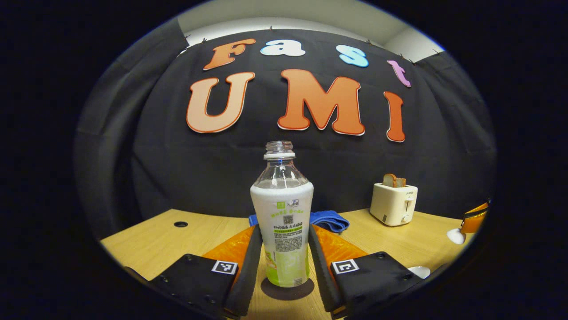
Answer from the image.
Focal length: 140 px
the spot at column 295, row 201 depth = 9 cm.
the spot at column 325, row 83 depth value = 45 cm.
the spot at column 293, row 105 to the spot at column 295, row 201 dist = 43 cm.
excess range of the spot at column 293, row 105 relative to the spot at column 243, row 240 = 35 cm.
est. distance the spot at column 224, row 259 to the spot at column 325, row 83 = 61 cm.
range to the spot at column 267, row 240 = 10 cm.
